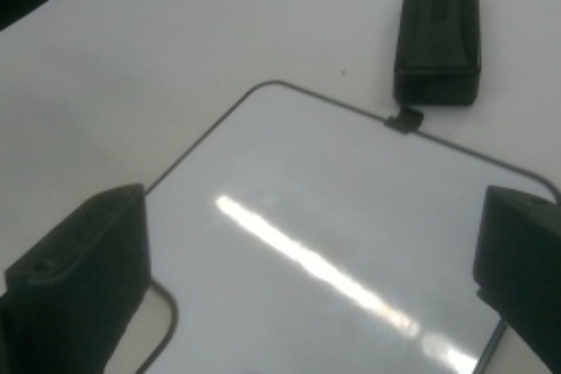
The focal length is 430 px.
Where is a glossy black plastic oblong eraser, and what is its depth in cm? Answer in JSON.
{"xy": [438, 48], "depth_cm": 26.4}
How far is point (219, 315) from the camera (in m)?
0.215
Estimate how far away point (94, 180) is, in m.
0.298
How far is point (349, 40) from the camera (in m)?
0.331
